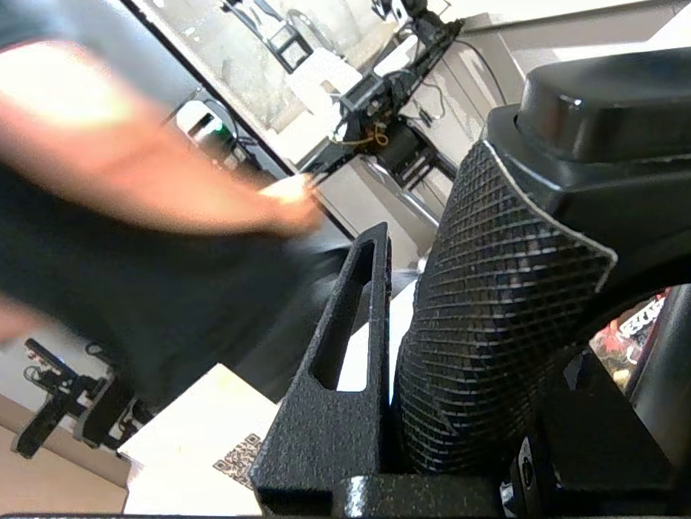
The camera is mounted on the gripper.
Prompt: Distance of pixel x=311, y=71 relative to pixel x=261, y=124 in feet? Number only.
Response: 1.8

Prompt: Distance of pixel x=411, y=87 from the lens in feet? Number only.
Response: 4.1

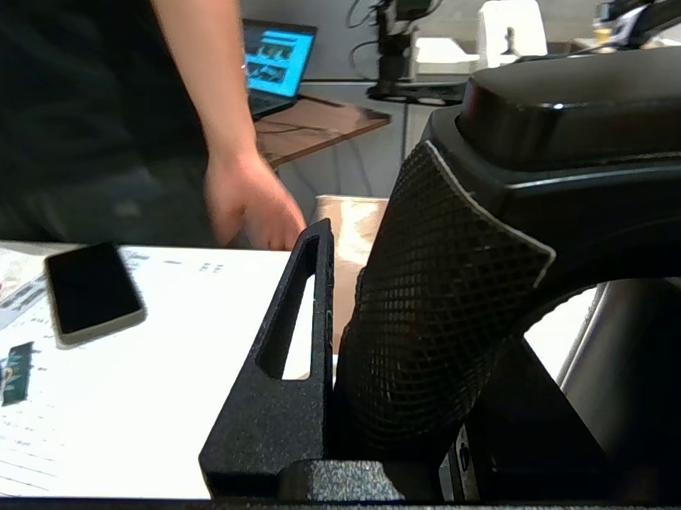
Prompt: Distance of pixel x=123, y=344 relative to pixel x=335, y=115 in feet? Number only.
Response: 2.9

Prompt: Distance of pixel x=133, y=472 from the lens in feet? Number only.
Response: 1.0

